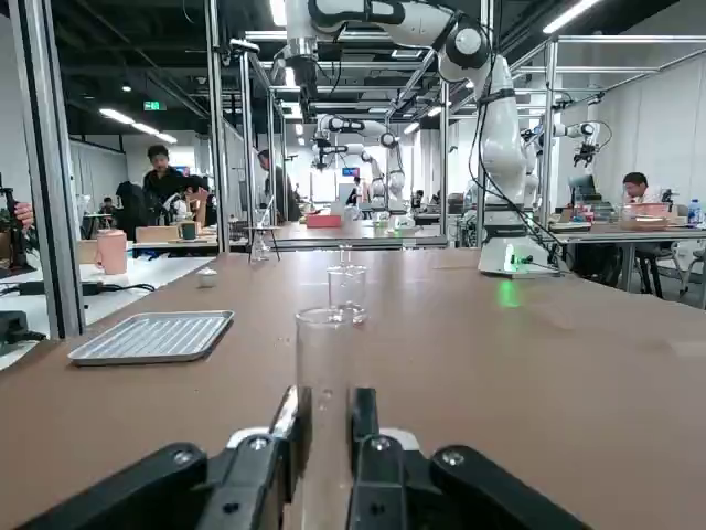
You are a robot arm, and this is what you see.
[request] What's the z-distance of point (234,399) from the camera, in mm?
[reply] 495
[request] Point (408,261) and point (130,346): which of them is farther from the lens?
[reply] point (408,261)
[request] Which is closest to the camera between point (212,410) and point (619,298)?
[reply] point (212,410)
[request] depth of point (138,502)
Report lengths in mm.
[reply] 90
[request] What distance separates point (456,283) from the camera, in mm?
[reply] 1154
